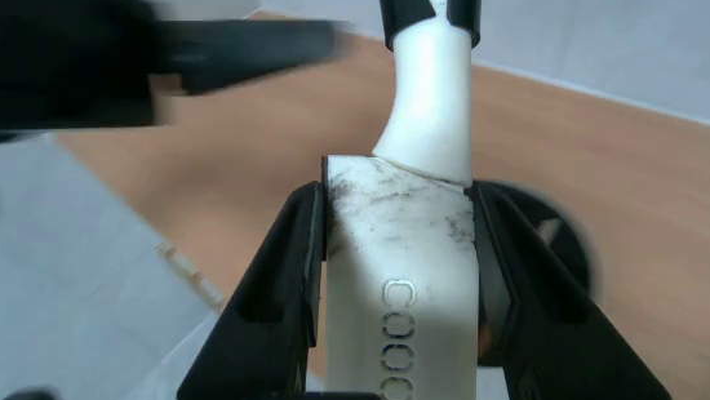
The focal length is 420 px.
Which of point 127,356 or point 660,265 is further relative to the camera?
point 127,356

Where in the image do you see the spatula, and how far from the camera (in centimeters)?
[399, 296], 14.2 centimeters

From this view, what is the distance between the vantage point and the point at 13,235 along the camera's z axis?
3.034 feet

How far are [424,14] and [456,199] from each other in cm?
6.6

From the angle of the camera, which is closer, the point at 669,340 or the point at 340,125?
the point at 669,340

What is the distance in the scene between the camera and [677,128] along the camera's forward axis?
0.557 meters

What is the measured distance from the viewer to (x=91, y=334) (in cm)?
115.1

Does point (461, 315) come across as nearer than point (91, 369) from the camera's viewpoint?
Yes

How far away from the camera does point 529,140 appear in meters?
0.604

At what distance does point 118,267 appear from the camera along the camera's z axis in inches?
44.29

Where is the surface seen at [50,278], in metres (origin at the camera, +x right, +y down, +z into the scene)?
(-0.734, 0.189, 1.017)

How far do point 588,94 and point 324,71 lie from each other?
19.49 inches

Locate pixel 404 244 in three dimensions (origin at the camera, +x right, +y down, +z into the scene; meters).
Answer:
(0.017, 0.016, 0.146)

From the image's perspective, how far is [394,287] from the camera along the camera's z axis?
5.61 inches

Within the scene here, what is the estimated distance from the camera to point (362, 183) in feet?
0.502

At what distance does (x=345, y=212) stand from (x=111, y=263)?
1.161 metres

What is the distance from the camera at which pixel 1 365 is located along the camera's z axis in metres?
1.022

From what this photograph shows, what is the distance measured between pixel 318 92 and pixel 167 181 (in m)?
0.324
